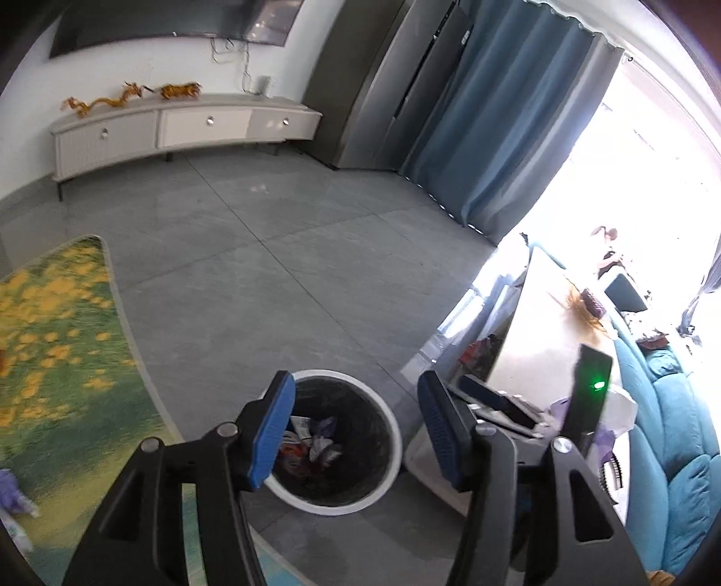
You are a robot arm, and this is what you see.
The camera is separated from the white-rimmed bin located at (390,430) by 44 cm.
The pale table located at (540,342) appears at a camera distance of 55 cm.
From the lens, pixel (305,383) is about 46 cm away.
